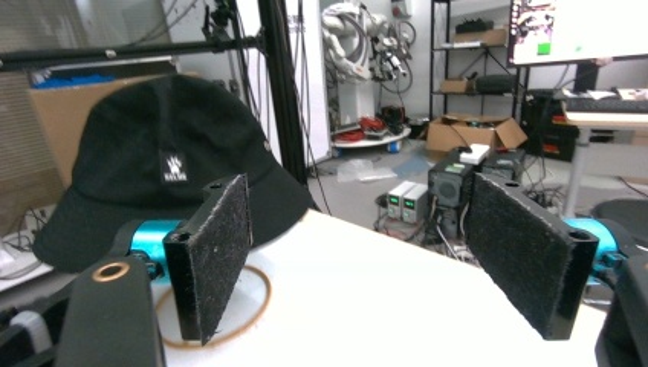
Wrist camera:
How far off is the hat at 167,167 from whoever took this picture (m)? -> Close to 0.322 metres.
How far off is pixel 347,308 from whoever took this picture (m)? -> Close to 0.417 metres.
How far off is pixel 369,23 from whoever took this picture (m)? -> Close to 2.992 metres.
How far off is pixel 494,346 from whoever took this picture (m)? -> Close to 0.338 metres.
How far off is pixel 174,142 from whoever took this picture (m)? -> Close to 0.332 metres.
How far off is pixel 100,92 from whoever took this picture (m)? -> Close to 1.502 metres.
